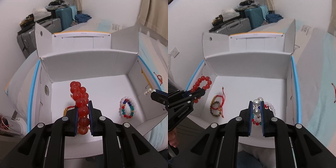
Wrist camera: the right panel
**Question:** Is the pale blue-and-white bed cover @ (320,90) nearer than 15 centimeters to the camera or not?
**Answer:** No.

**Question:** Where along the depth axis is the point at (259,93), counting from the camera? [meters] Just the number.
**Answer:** 0.283

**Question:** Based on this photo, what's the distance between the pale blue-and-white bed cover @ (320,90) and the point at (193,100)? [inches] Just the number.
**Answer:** 16.2

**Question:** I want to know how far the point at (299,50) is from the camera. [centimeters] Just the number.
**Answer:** 39.8

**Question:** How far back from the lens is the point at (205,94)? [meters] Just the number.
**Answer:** 0.310

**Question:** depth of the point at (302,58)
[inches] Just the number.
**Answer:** 13.9

